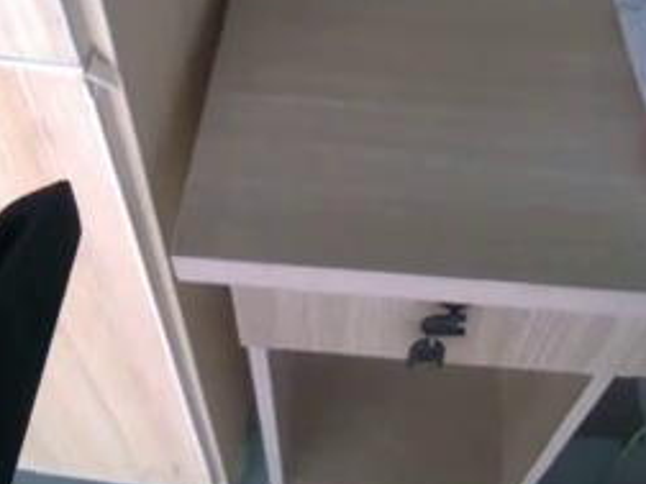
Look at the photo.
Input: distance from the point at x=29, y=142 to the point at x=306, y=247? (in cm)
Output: 17.1 centimetres.
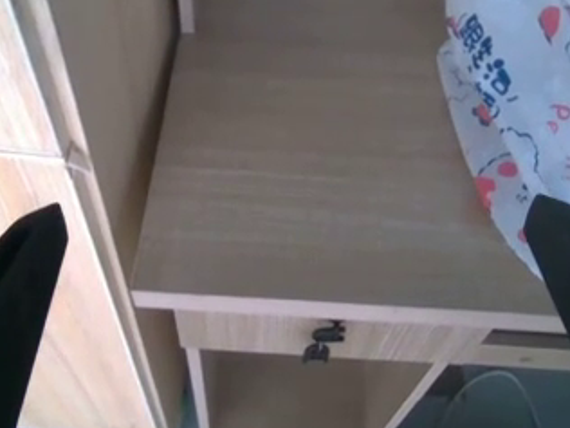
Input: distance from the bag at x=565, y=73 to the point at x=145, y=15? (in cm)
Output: 35.5 centimetres.
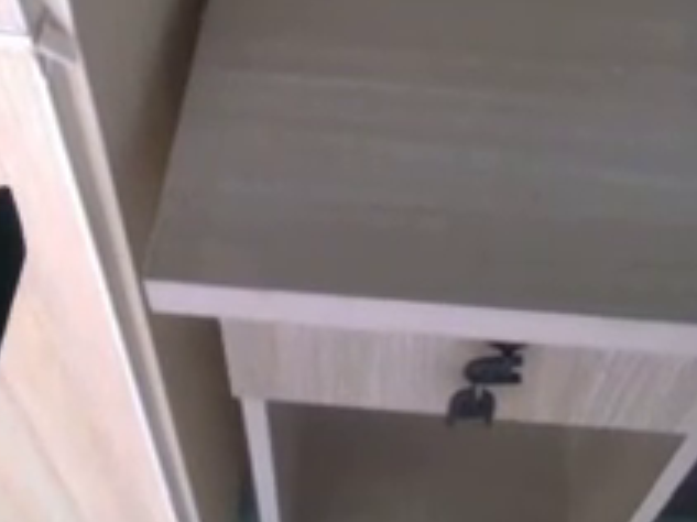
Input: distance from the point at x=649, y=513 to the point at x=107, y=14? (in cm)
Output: 52.2 centimetres.
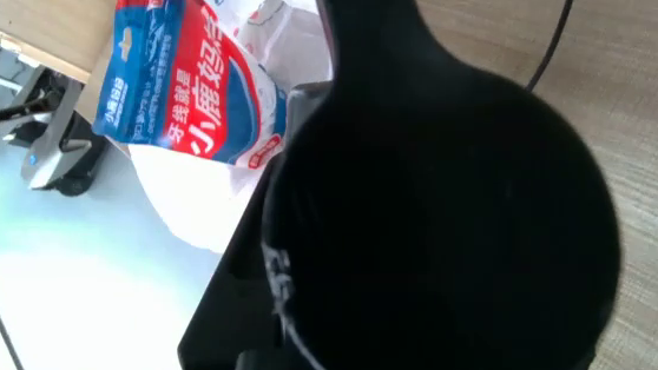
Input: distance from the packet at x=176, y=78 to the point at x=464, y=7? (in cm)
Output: 25.6 centimetres.
